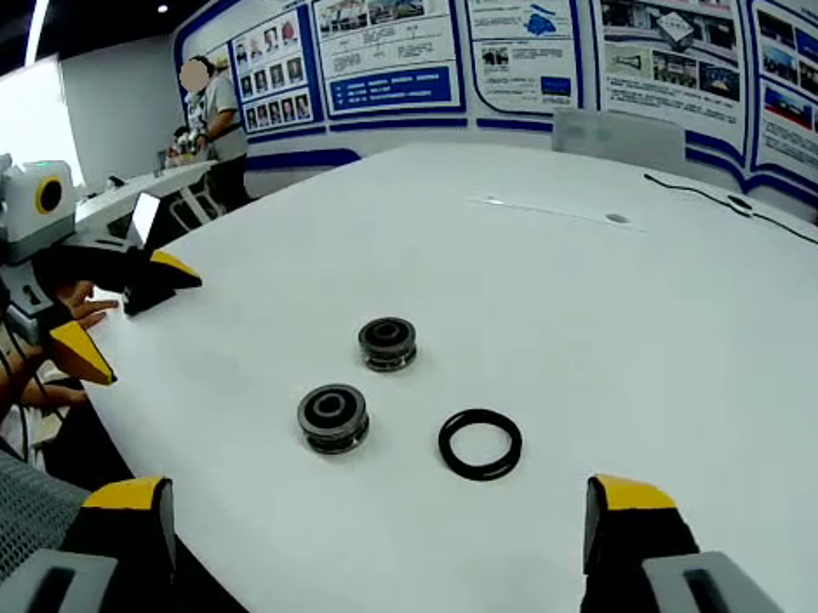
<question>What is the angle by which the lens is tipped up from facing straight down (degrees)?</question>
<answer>57°</answer>
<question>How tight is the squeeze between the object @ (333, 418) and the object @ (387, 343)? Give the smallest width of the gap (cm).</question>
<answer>3.6cm</answer>
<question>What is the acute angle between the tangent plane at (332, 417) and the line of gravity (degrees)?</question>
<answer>87°</answer>
